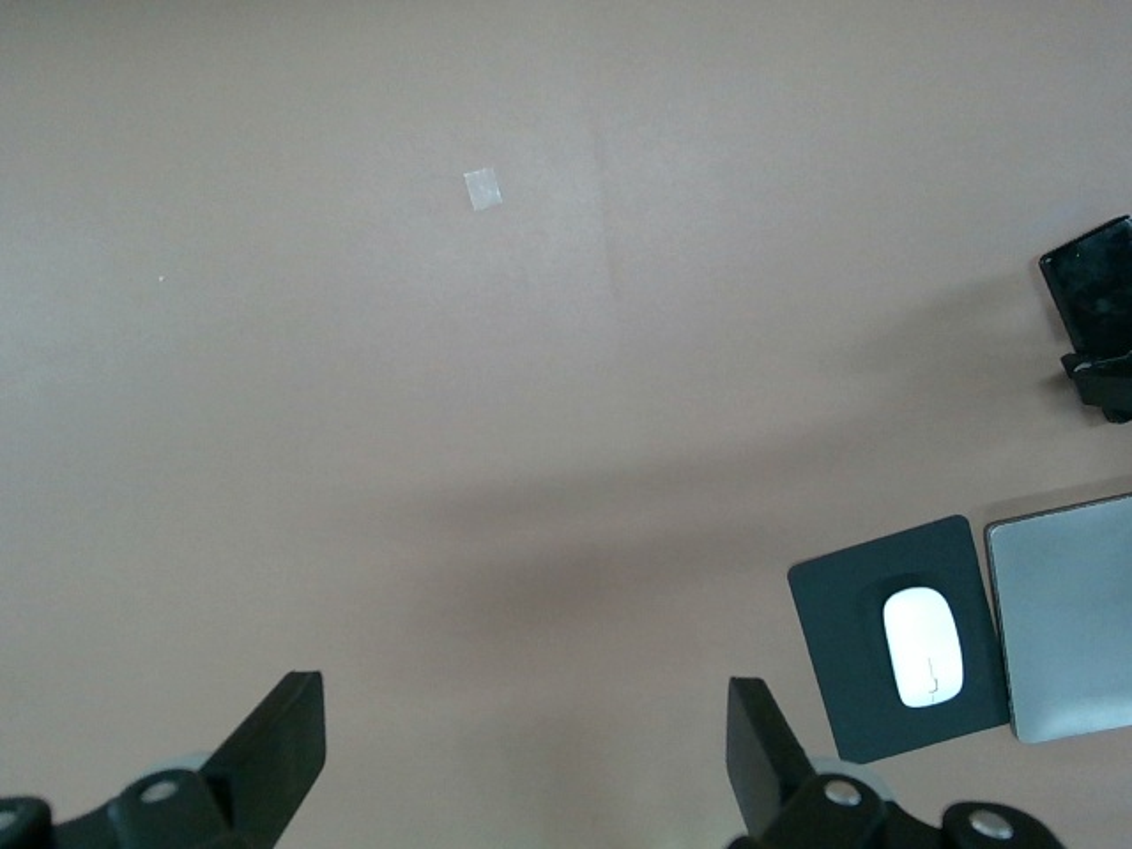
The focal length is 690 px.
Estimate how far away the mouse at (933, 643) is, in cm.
59.7
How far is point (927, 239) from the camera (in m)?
0.548
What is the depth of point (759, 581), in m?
0.596
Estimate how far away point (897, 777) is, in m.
0.624
